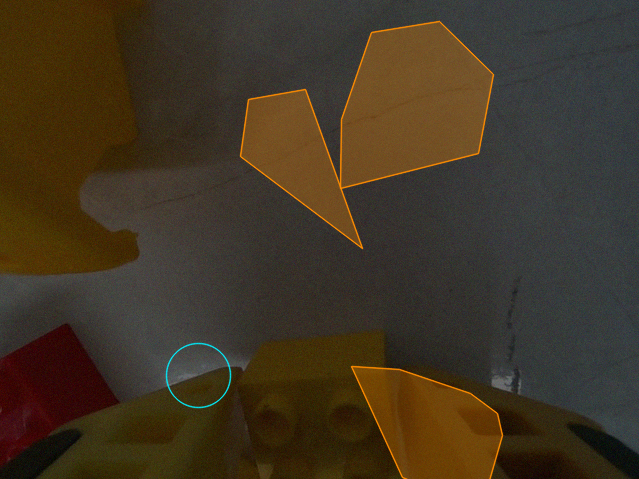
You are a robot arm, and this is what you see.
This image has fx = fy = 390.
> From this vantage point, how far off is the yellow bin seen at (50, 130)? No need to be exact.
About 64 mm
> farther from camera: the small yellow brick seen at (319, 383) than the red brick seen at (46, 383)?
No
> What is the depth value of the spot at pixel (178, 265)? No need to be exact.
About 101 mm
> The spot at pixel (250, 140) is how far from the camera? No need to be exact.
About 91 mm
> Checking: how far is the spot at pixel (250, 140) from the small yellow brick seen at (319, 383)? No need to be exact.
About 56 mm
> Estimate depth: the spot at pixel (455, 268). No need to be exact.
About 90 mm
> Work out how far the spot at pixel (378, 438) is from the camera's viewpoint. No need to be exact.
About 79 mm
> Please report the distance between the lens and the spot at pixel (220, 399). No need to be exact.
About 74 mm
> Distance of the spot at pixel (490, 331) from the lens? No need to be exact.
About 91 mm
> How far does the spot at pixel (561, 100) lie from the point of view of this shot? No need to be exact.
About 79 mm
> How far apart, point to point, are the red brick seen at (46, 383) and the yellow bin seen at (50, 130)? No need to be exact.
About 69 mm
